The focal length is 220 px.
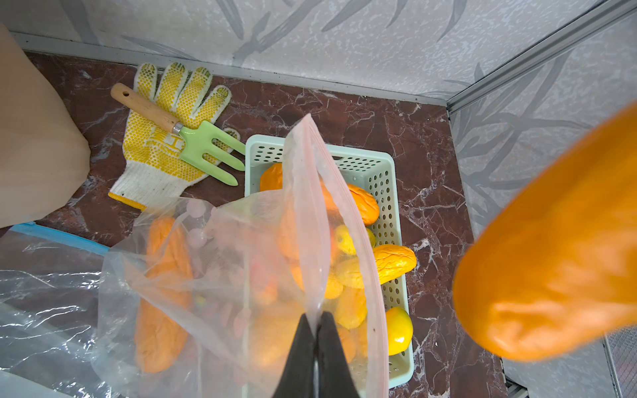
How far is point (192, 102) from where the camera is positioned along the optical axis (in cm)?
34.9

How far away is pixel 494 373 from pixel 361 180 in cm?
54.0

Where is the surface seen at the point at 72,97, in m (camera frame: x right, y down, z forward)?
(-0.329, -0.127, 0.299)

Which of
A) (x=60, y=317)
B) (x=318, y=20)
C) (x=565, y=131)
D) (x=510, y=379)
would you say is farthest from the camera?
(x=510, y=379)

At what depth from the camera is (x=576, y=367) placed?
0.480 m

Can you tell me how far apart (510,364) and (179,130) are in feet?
2.982

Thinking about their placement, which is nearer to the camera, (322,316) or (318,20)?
(322,316)

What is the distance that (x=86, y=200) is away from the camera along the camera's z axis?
287mm

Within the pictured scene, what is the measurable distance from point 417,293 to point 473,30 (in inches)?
19.78

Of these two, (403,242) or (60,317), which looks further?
(403,242)

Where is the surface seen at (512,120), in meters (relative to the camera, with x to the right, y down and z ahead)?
(0.485, -0.181, 0.554)

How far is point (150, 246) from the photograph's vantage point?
0.912 feet

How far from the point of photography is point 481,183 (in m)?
0.626

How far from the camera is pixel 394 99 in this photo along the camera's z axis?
1.801 ft

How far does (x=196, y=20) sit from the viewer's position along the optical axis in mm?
327

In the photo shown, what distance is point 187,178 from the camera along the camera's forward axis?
330 mm

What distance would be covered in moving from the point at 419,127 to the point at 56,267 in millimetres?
691

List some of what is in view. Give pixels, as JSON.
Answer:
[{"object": "bag", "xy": [240, 261]}]
